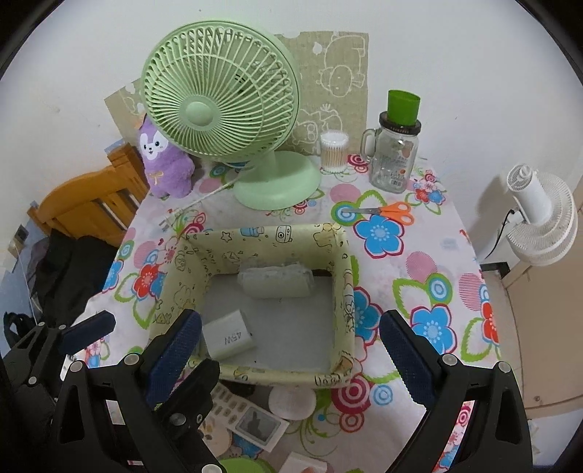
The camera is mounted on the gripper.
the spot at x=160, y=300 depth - 20.6 centimeters.
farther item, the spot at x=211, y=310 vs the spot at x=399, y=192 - The spot at x=399, y=192.
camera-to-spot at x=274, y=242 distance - 24.6 centimeters.
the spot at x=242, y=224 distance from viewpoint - 38.2 centimeters.
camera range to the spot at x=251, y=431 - 18.1 centimeters.
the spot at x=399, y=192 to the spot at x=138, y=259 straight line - 52.1 centimeters.
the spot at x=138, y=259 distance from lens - 37.2 centimeters.
